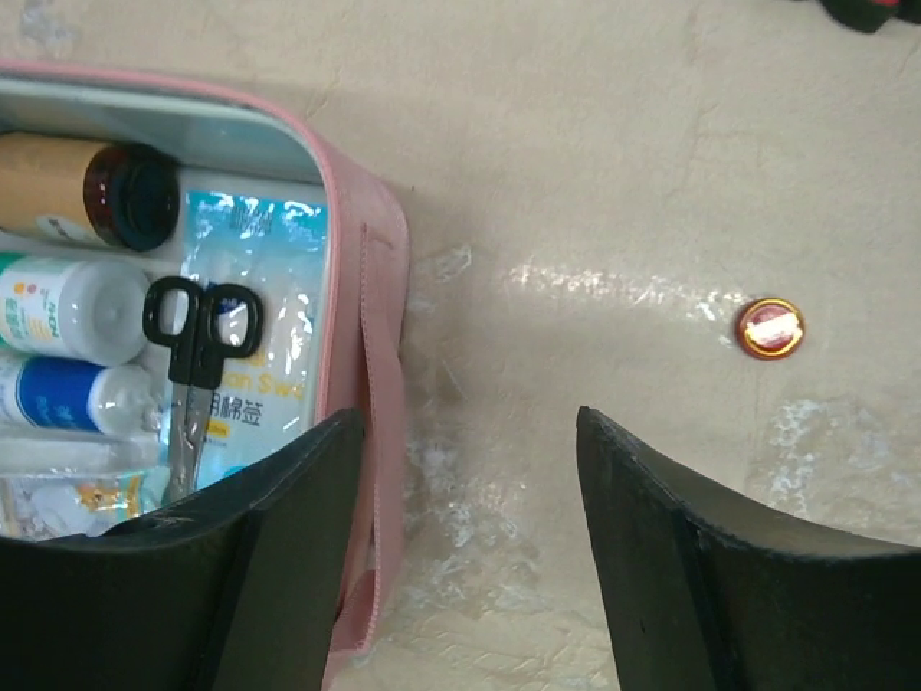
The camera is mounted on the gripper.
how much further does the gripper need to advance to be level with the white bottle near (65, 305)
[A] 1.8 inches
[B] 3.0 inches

B

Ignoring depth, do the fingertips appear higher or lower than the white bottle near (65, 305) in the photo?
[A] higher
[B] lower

B

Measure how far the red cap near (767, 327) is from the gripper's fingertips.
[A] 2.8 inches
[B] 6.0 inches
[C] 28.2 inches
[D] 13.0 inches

B

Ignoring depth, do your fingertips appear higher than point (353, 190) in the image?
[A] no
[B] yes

A

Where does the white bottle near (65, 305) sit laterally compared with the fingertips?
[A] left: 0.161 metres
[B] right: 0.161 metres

A

